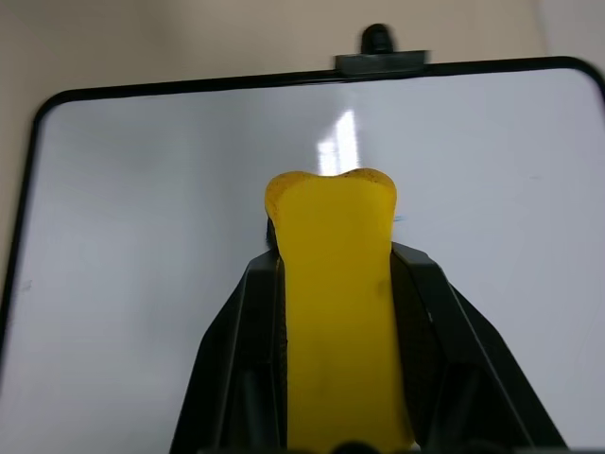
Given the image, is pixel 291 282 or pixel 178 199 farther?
pixel 178 199

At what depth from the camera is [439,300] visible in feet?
0.236

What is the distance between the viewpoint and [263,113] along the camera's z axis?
0.407 feet

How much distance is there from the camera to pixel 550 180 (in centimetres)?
11.6

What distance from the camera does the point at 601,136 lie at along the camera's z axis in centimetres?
11.9

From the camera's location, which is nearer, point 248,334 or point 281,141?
point 248,334

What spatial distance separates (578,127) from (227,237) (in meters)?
0.119

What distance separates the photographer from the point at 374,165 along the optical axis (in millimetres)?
119

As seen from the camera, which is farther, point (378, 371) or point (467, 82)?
point (467, 82)

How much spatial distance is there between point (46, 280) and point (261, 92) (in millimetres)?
90

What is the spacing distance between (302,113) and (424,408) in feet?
0.304

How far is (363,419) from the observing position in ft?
0.251

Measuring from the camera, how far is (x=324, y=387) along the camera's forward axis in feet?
0.257

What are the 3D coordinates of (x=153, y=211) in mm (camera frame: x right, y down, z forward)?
(-45, -5, 117)

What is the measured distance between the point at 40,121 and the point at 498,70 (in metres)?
0.157

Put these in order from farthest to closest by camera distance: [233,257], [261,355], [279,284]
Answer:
[233,257] → [279,284] → [261,355]

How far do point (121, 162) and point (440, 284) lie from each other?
10.3cm

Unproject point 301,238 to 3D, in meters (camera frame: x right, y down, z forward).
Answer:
(0.001, 0.003, 0.091)

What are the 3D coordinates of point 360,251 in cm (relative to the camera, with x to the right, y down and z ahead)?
(1.5, 0.6, 9.0)

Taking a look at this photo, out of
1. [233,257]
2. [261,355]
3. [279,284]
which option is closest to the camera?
[261,355]

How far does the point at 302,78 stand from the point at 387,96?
29 mm

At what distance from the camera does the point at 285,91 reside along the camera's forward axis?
0.412 feet

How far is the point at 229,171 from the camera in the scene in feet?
0.392
